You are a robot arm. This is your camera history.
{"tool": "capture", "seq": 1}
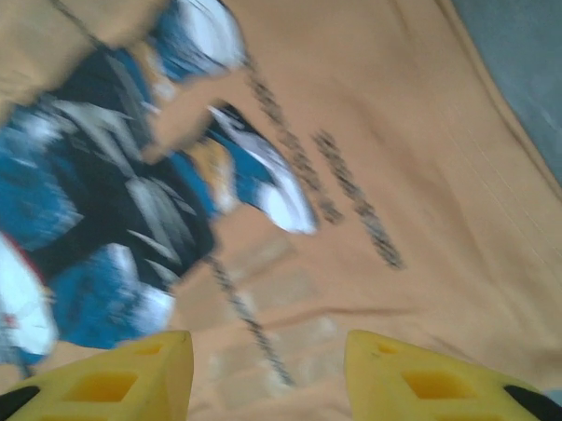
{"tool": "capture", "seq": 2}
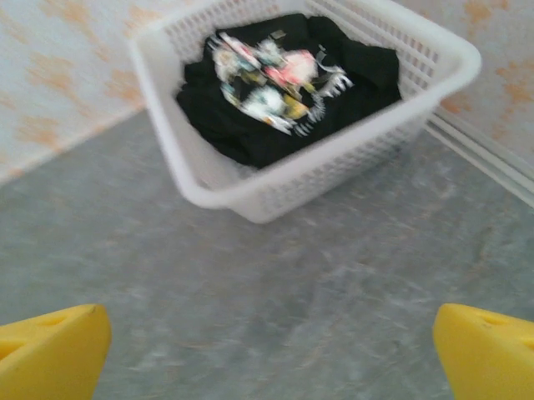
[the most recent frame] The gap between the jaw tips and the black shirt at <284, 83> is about 29.5 cm.
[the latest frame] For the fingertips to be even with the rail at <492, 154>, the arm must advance 24.3 cm.
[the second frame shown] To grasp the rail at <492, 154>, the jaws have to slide right.
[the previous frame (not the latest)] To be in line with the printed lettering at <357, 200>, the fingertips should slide 4.4 cm right.
